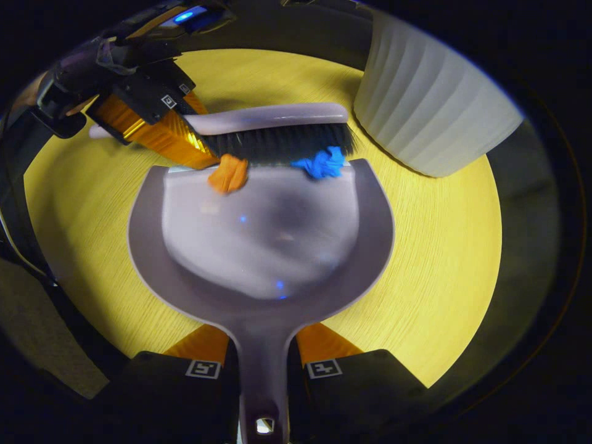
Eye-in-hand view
How far off is point 309,208 from the matching dustpan near 261,240? No need to be exact. Answer: around 5 centimetres
How far is the orange paper scrap near 229,174 from where the picture was taken? No need to be exact. Answer: around 15 centimetres
Checking: how far is the matching dustpan near 261,240 from my camera right now? No need to be exact. Answer: around 16 centimetres
I need to know which of point 328,277 and point 213,306 is farther from the camera. Answer: point 328,277
Depth of point 378,223 from the viewer? No need to be exact. Answer: around 16 centimetres
What distance is point 283,304 from the camera at? No need to be exact. Answer: around 14 centimetres
